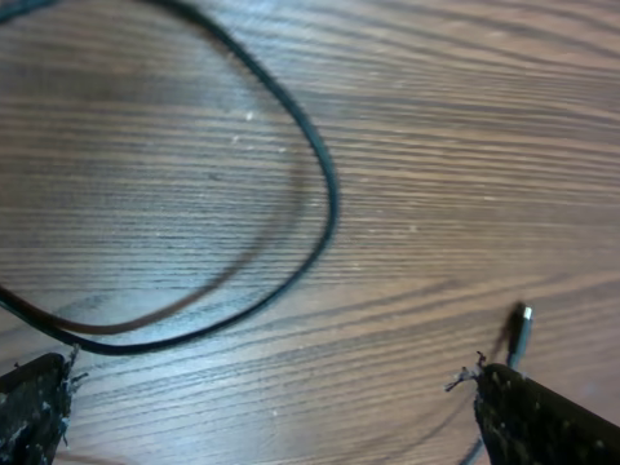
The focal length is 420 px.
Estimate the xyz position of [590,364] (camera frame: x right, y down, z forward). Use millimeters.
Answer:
(193, 92, 302)

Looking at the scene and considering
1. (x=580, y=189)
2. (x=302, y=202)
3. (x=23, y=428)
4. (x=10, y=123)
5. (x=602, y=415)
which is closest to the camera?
(x=23, y=428)

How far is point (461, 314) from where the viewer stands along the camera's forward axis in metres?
0.245

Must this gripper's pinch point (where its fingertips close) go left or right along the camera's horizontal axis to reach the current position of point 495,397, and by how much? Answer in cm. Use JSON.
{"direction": "right", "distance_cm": 4.7}

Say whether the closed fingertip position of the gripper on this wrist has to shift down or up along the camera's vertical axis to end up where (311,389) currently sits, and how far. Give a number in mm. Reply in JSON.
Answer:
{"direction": "down", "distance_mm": 54}

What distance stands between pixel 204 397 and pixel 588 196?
9.15 inches

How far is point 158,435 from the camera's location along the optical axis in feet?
0.710

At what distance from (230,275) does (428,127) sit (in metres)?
0.112

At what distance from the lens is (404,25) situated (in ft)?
0.560

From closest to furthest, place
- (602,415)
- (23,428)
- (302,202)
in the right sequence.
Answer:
1. (23,428)
2. (302,202)
3. (602,415)

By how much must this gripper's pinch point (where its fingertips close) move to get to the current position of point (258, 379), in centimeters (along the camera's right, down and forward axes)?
(-1.9, 4.4, 12.6)

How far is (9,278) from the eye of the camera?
0.162 meters

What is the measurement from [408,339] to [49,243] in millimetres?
187

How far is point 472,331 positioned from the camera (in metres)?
0.253

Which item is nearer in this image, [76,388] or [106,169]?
[106,169]

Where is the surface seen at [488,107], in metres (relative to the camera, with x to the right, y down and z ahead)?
(0.081, -0.057, 0.197)

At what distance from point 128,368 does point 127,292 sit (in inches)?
1.66

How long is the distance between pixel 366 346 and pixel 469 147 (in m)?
0.116

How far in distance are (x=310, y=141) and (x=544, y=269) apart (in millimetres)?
164

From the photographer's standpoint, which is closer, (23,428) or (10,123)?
(23,428)

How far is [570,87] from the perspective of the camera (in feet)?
0.676

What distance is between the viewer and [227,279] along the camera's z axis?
0.192 m

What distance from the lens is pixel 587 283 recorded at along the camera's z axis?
0.266 meters

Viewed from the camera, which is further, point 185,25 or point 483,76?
point 483,76

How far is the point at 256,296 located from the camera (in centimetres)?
20.0

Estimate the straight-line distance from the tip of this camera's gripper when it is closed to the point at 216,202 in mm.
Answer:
99

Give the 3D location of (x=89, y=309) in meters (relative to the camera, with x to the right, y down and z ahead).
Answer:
(-0.097, 0.034, 0.177)
